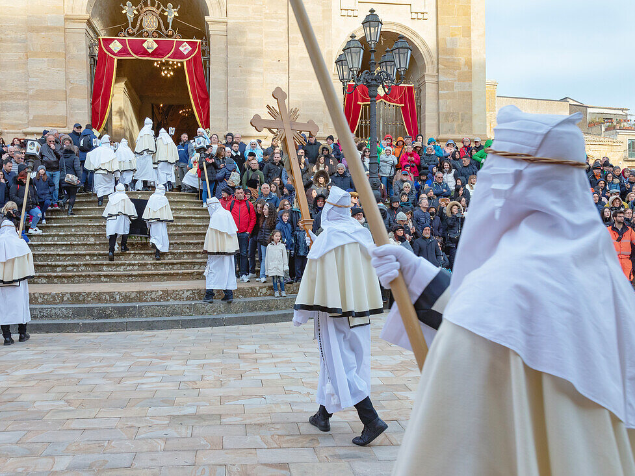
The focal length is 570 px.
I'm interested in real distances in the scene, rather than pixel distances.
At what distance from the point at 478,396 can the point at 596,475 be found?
340mm

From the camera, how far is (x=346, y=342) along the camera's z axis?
4.87 m

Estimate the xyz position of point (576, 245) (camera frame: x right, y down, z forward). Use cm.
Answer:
(67, 2, 146)

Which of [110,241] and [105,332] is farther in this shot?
[110,241]

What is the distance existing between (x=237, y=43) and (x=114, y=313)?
13.0 metres

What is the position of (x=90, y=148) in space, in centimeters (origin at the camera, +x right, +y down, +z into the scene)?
(-632, -249, 1570)

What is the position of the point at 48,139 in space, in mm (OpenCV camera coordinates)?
(-6892, -2529, 14464)

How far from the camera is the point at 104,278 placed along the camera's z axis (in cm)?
1196

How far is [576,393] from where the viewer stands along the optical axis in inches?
53.8

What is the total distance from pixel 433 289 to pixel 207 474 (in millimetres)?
2599

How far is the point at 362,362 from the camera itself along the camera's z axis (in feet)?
15.7

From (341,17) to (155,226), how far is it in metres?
13.3

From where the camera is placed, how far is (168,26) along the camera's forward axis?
22.6 m

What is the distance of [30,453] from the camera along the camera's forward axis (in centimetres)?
422

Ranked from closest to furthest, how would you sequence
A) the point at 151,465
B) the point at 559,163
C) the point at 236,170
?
the point at 559,163 → the point at 151,465 → the point at 236,170

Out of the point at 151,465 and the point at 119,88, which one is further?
the point at 119,88

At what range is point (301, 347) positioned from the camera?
836 centimetres

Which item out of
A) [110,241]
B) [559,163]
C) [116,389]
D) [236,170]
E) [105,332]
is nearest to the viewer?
[559,163]

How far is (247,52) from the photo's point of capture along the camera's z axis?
791 inches

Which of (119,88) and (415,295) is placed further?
(119,88)

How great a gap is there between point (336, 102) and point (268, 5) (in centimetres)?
2032

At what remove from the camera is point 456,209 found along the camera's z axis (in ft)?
42.8

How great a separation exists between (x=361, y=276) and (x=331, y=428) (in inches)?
52.4
